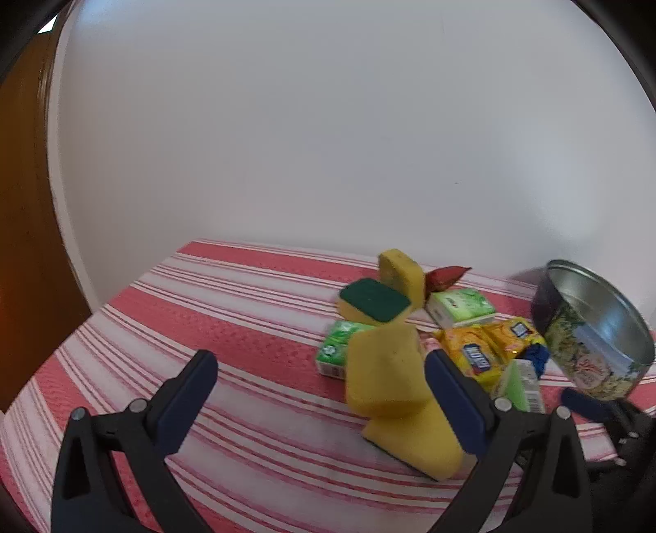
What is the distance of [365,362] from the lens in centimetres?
15.2

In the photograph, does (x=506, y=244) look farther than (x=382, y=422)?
Yes

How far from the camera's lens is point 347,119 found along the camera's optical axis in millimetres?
310

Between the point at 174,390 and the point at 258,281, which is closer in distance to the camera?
the point at 174,390

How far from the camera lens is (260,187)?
40.5cm

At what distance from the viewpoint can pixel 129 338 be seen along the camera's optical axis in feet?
0.709

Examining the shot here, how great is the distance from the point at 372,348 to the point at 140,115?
675 millimetres

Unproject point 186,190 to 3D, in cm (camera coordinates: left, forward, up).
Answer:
(28.5, 45.2, 19.0)

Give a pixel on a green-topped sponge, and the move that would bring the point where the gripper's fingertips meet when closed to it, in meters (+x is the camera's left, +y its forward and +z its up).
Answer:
(373, 303), offset (-0.052, 0.116, 0.011)

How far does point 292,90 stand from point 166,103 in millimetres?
301

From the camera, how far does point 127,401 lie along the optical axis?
0.498ft

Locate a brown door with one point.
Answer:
(24, 205)

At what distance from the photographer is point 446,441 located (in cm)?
11.7

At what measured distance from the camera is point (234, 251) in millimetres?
403

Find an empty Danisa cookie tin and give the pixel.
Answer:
(594, 340)

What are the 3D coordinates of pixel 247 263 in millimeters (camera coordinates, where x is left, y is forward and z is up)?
(112, 368, 25)

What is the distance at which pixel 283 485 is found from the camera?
0.388ft

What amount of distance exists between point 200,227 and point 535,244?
2.118 feet

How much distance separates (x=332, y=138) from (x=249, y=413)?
0.360m

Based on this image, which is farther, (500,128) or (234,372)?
(500,128)
